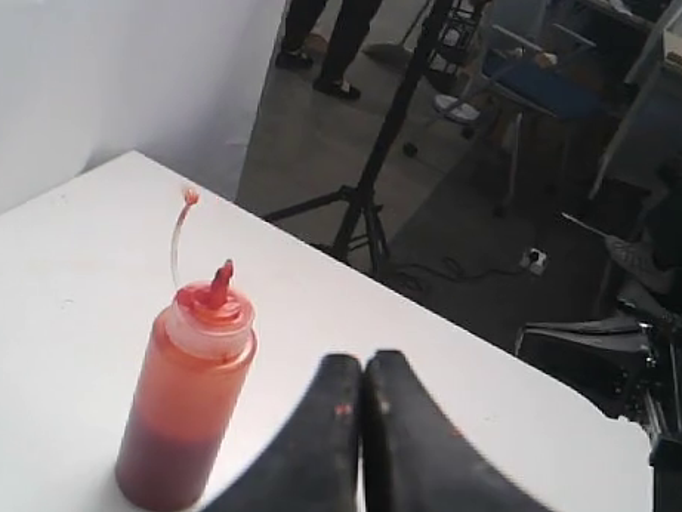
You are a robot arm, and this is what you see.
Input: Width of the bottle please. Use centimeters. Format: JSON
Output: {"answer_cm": 6.4}
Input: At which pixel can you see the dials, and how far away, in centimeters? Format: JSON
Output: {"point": null, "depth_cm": null}
